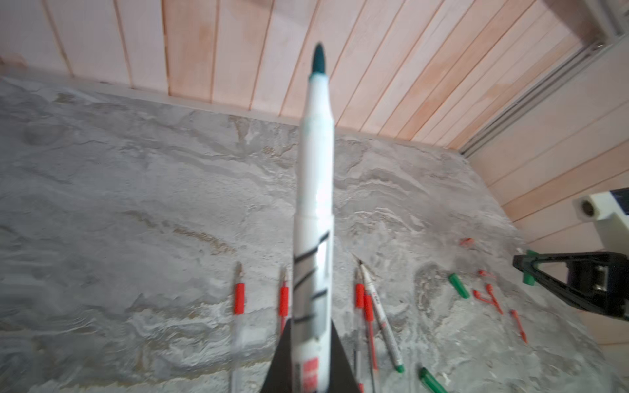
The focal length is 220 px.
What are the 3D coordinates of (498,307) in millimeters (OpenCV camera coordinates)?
(355, 186, 412)

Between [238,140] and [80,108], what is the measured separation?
19.2 cm

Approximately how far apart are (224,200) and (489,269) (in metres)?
0.542

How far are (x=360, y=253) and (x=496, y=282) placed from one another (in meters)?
0.334

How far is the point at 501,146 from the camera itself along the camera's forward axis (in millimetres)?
677

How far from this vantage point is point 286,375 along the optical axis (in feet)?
0.206

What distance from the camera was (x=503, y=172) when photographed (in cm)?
67.8

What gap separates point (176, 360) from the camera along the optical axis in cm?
19.7

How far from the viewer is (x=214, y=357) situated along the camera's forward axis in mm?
209

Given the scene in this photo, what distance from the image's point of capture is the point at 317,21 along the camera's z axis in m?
0.351

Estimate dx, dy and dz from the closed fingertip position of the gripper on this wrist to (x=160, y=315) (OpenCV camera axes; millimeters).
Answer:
(-141, 51, 114)

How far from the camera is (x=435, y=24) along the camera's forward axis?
1.328 ft

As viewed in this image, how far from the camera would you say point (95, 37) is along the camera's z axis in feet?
0.956

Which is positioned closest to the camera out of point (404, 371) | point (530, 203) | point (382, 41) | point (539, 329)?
point (404, 371)

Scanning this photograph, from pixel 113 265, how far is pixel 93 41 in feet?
0.943

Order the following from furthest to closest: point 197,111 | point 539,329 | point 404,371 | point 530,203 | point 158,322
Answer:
point 530,203 → point 539,329 → point 197,111 → point 404,371 → point 158,322

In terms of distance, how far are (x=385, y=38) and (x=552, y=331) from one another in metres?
0.636

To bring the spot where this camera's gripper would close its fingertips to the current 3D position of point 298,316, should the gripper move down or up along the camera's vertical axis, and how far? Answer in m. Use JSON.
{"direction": "up", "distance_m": 0.023}

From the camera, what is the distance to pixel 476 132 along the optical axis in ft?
2.332

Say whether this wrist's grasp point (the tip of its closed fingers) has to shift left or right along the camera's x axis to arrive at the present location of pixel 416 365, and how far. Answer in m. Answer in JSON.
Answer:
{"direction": "right", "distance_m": 0.141}

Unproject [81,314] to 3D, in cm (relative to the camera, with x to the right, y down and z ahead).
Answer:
(-19.4, 9.1, 18.7)

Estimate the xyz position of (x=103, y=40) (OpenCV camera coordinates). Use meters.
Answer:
(-0.276, -0.203, 0.296)

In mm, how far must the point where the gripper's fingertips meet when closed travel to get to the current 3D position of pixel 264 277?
183

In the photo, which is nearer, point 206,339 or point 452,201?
point 206,339

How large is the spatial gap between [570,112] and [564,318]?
0.469 meters

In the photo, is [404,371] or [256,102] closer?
[404,371]

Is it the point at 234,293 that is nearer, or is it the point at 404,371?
the point at 234,293
